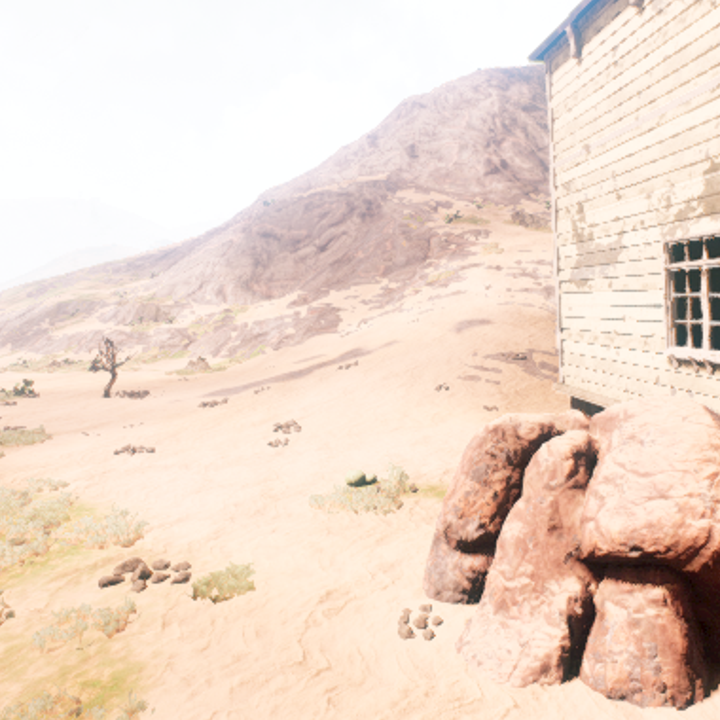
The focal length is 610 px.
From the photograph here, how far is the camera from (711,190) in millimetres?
6752

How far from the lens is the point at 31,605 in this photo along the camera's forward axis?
615cm

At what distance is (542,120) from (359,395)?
1712 inches

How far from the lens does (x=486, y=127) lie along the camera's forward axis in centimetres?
4764

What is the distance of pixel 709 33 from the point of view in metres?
6.53

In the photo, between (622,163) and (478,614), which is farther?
(622,163)

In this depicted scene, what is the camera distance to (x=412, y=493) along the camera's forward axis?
8780mm

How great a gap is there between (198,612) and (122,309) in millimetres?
35338

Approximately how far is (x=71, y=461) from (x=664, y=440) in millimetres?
10226

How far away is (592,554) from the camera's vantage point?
4.69 m

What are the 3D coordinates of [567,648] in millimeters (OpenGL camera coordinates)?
(1509, -2063, -4528)

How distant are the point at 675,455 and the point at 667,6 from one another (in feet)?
19.4

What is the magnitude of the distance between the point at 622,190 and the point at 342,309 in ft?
64.1

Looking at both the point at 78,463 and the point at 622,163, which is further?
the point at 78,463

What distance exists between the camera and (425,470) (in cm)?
990

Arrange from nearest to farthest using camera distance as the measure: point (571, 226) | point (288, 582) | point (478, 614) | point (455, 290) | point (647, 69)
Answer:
point (478, 614) → point (288, 582) → point (647, 69) → point (571, 226) → point (455, 290)

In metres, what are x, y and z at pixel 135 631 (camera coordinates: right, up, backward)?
(-1.93, -2.32, -5.53)

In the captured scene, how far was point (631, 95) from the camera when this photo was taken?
8109 millimetres

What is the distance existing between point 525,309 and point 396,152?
3060 cm

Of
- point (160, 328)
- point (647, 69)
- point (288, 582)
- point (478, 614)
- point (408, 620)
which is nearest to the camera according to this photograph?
point (478, 614)

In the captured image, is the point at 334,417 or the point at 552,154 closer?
the point at 552,154

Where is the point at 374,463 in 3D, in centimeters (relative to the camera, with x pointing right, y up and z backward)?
(26, -171, -1048)

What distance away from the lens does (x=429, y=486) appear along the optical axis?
907cm
